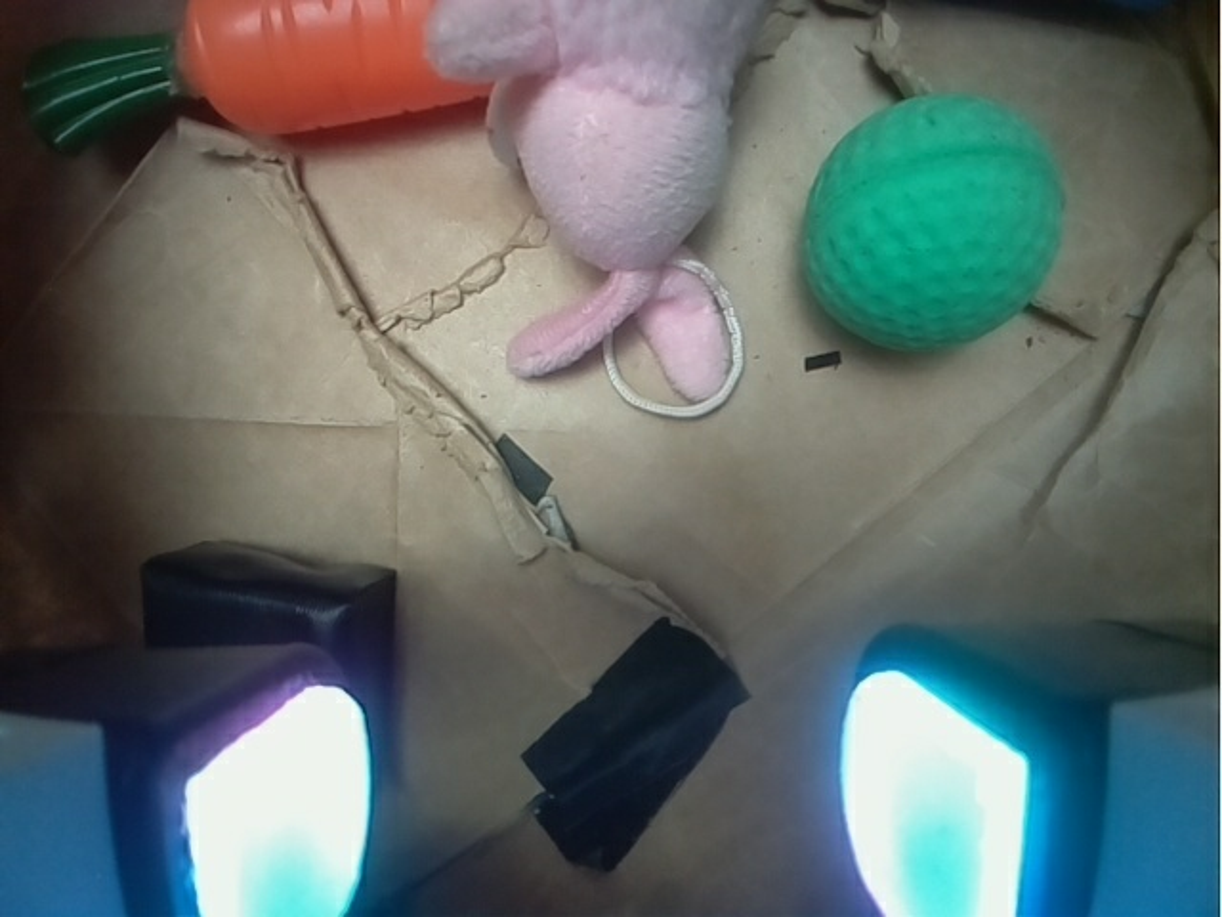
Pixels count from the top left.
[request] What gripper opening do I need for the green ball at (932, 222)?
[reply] 3.8 cm
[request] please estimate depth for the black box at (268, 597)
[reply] 11.3 cm
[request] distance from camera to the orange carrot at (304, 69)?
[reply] 10.2 cm
